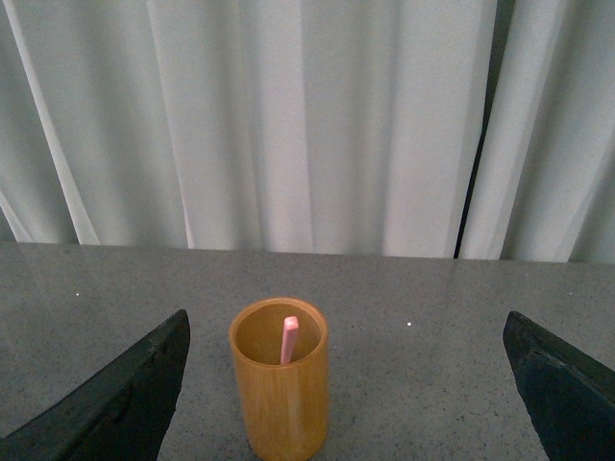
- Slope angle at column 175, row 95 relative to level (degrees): 87
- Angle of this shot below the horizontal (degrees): 28
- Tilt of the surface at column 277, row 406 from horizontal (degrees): 89
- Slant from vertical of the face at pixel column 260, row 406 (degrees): 1
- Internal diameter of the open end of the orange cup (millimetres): 74
